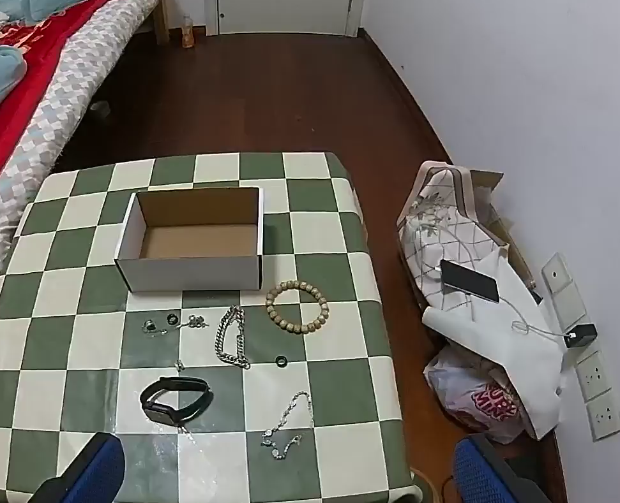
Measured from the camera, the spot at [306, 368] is 0.45 m away.
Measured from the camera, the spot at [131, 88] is 1.72 m away.
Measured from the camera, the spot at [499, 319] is 0.79 m away.
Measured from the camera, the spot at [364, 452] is 0.39 m away.
